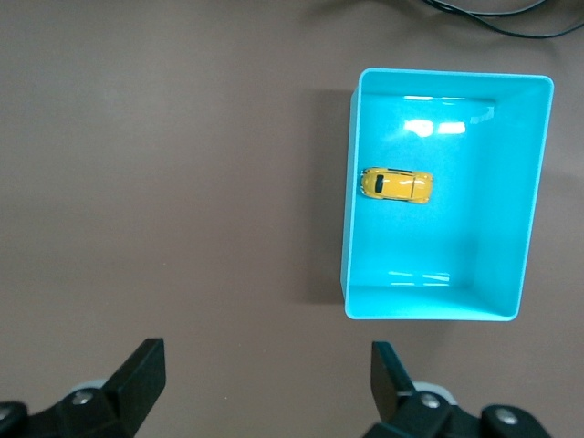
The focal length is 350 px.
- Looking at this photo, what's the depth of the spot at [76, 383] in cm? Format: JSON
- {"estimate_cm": 59.1}
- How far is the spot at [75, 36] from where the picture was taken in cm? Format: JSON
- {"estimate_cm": 49.6}
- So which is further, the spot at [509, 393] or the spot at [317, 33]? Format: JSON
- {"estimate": "spot at [509, 393]"}
